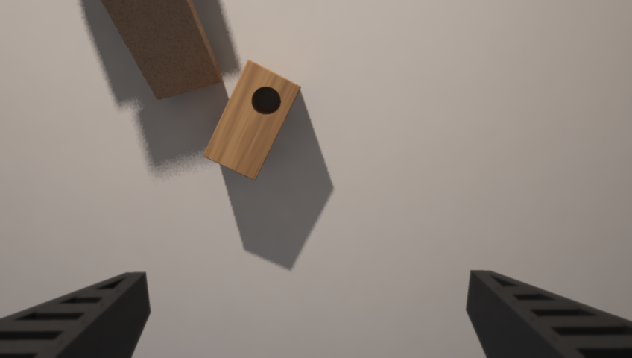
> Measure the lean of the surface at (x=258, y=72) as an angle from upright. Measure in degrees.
90 degrees.
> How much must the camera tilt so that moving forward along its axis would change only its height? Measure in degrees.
14 degrees.
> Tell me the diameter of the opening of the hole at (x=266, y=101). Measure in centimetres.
1.8 centimetres.
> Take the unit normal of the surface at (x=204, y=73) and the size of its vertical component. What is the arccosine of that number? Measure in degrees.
34 degrees.
